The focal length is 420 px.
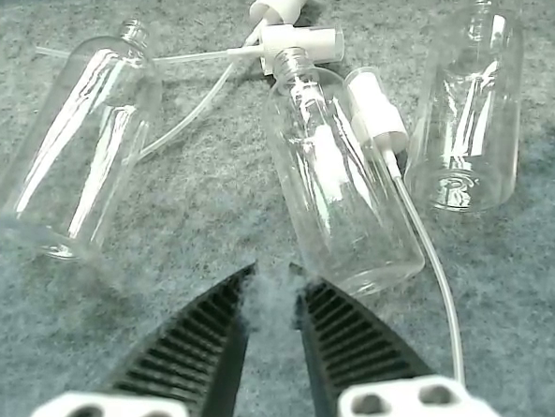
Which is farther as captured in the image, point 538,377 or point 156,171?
point 156,171

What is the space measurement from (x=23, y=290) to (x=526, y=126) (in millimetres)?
240

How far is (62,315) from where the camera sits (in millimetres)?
169

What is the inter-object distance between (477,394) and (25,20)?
293mm

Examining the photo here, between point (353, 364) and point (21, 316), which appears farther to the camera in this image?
point (21, 316)

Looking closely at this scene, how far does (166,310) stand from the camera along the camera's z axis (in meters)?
0.169

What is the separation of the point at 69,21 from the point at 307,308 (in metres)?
0.224

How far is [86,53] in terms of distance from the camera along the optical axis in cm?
18.0

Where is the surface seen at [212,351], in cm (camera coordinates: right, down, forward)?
(-1.4, 3.2, 9.4)

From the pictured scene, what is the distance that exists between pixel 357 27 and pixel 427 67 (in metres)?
0.046

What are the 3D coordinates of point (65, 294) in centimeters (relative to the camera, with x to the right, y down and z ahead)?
(-8.6, 3.5, 17.2)

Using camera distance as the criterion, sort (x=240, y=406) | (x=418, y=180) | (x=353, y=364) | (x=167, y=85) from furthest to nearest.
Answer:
(x=167, y=85), (x=418, y=180), (x=240, y=406), (x=353, y=364)

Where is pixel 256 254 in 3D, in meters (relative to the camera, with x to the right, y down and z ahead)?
(-0.009, 0.019, 0.179)

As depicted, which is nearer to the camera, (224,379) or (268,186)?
(224,379)

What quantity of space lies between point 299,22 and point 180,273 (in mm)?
156

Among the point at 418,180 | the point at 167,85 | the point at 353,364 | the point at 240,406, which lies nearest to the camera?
the point at 353,364

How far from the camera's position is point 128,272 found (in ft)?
0.579

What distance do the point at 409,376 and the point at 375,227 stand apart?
0.077 metres

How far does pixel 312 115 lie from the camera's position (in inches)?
6.72

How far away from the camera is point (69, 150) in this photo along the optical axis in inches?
6.27

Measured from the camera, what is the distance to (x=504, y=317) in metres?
0.167

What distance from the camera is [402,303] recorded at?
0.169 metres

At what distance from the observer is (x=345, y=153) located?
0.537 feet
